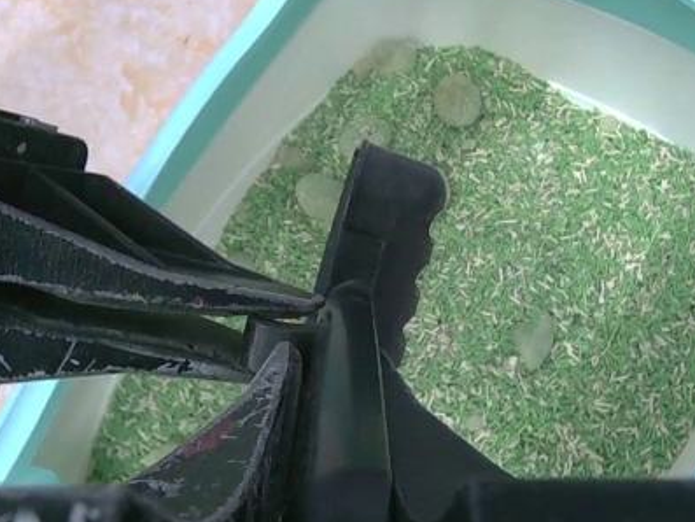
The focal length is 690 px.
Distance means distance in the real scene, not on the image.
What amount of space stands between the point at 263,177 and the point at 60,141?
0.859 feet

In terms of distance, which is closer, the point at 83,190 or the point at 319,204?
the point at 83,190

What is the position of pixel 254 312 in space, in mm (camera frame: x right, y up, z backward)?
(-22, -12, -161)

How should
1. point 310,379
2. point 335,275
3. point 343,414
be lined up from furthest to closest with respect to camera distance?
point 335,275, point 310,379, point 343,414

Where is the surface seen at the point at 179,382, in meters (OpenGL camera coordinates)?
(-0.104, -0.075, -0.426)

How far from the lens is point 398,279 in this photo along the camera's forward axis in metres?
0.184

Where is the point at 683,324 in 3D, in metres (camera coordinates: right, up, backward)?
(0.187, -0.036, -0.379)

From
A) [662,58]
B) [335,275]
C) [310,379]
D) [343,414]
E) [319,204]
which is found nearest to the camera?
[343,414]

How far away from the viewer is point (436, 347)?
411 mm

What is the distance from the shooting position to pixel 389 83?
0.450 m

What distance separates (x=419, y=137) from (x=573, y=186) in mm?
102

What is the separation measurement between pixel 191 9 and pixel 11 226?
1.471 feet

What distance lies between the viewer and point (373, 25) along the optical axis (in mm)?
446

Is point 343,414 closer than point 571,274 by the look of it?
Yes

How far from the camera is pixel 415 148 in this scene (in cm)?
44.5

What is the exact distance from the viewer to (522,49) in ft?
1.420

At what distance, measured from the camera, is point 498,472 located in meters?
0.081

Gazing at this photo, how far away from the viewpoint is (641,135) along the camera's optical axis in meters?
0.423

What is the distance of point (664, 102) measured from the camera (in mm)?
401

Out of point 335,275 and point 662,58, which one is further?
point 662,58

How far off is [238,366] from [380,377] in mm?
54

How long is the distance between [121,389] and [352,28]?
10.63 inches

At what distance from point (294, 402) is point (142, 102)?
1.488 feet
